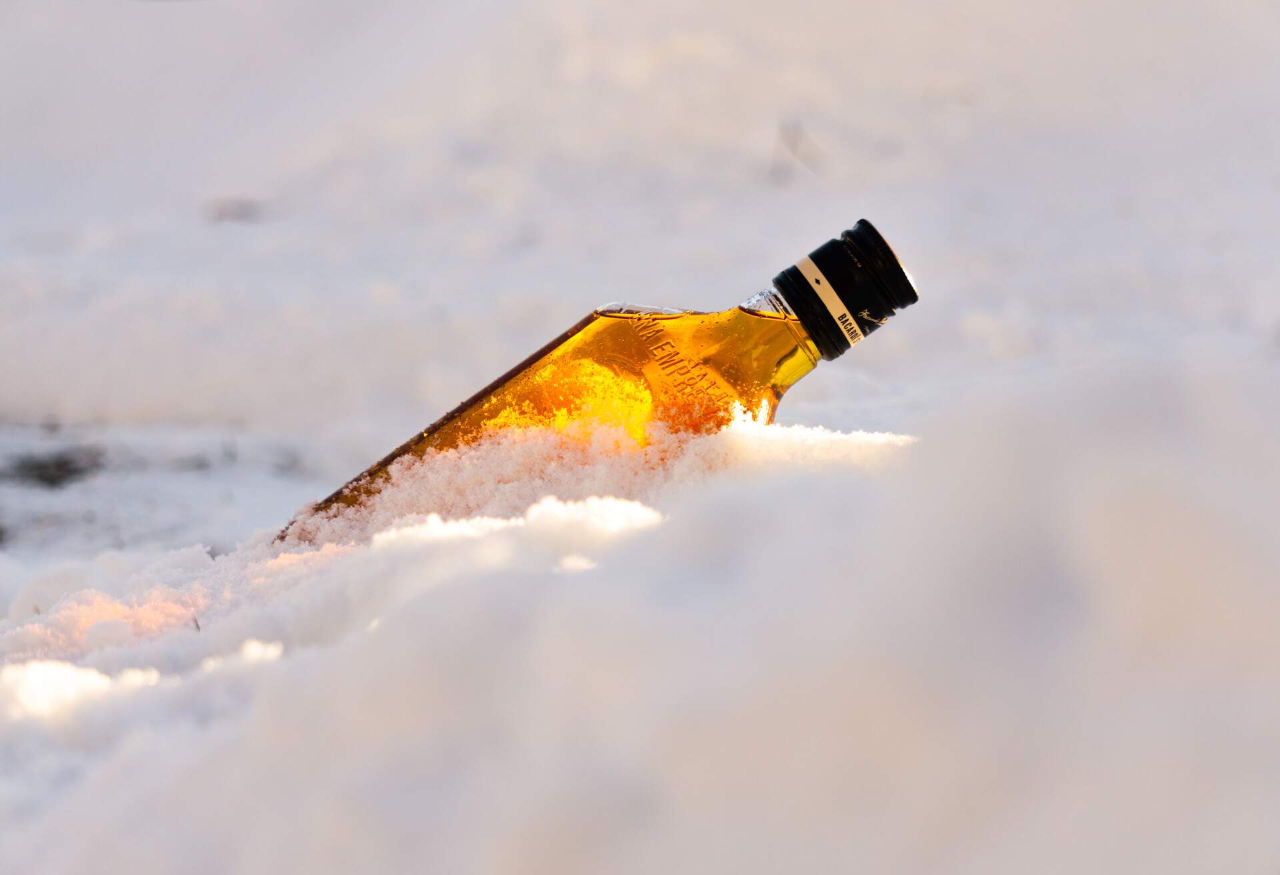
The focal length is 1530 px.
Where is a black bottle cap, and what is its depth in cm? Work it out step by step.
Location: (847, 289)
Edges: (800, 321), (895, 255)
Size in pixels = √((895 − 800)² + (321 − 255)²) = 116 px
True size ≈ 2.9 cm
Depth = focal length × true size / size in pixels = 1530 × 2.9 / 116 = 38.2 cm
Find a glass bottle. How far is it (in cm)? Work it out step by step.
Location: (675, 363)
Edges: (286, 532), (911, 281)
Size in pixels = √((911 − 286)² + (532 − 281)²) = 674 px
True size ≈ 17.3 cm
Depth = focal length × true size / size in pixels = 1530 × 17.3 / 674 = 39.3 cm
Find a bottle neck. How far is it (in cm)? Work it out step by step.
Location: (789, 318)
Edges: (758, 291), (821, 360)
Size in pixels = √((821 − 758)² + (360 − 291)²) = 93 px
True size ≈ 2.4 cm
Depth = focal length × true size / size in pixels = 1530 × 2.4 / 93 = 39.5 cm
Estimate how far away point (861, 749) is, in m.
0.249
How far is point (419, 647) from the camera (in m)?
0.263
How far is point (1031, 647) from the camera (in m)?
0.258
